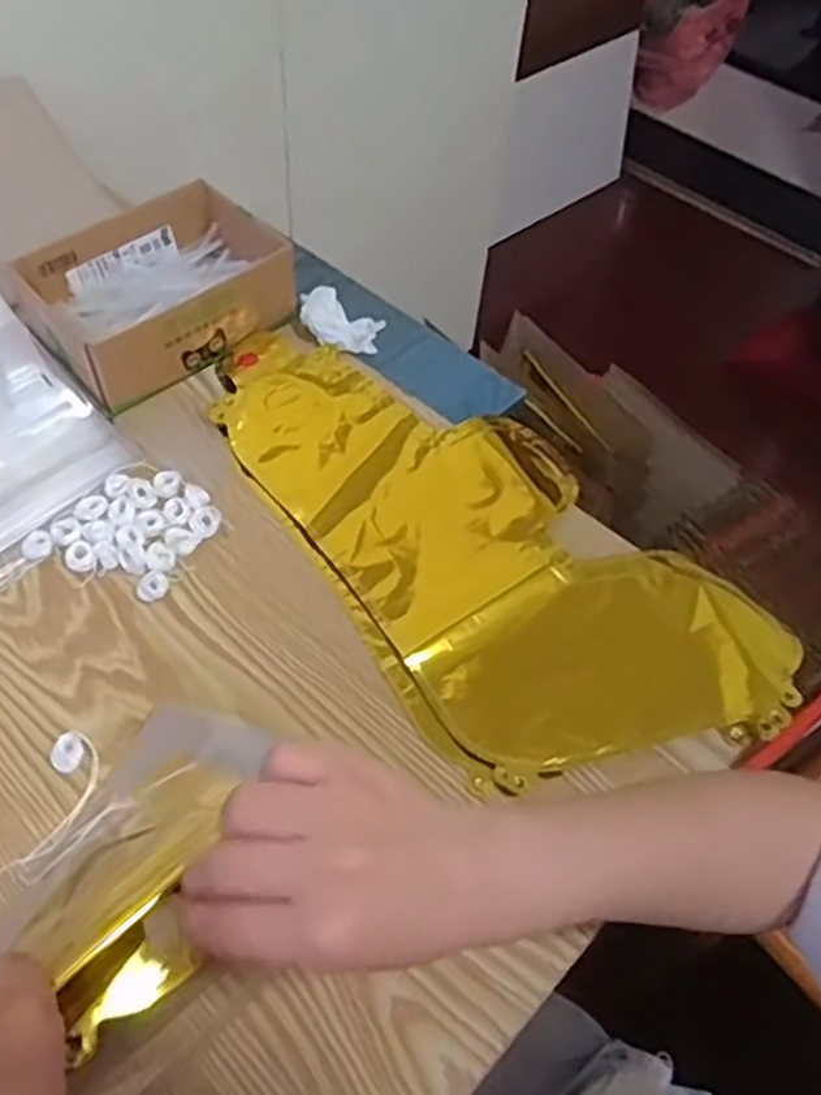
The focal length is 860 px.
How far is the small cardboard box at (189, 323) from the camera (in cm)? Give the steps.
Endpoints: (49, 349), (278, 231)
Physical span ≈ 20.3 cm
Span in the image = sqrt((278 - 49)^2 + (349 - 231)^2) = 258 px
Distance from the camera = focal length * physical span / span in the image = 860 * 20.3 / 258 = 67.7 cm
